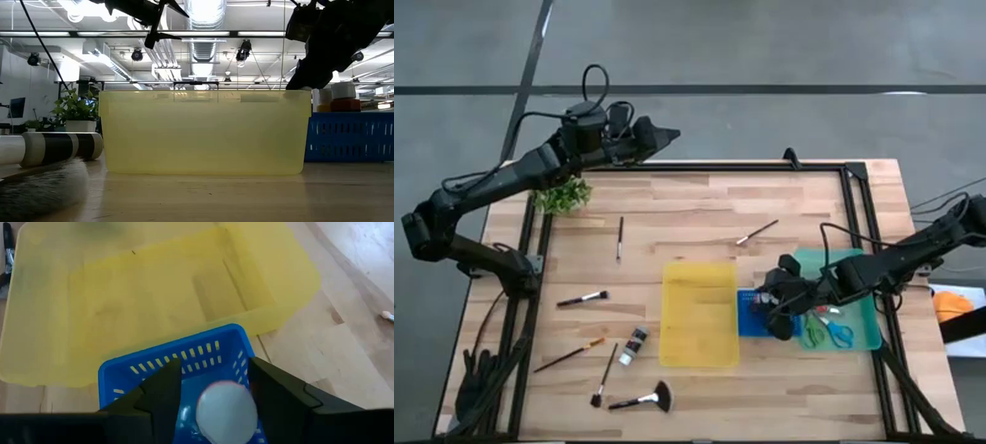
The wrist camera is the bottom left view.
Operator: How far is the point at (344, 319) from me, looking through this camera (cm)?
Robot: It's 21.0 cm away.
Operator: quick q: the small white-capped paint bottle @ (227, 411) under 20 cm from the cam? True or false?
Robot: True.
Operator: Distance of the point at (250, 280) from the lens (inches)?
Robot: Close to 9.5 in.
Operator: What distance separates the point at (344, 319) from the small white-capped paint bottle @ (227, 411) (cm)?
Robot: Estimated: 18.6 cm.
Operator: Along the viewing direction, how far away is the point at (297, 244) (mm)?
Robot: Estimated at 169 mm.
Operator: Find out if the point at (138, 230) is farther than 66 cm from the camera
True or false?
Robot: False.
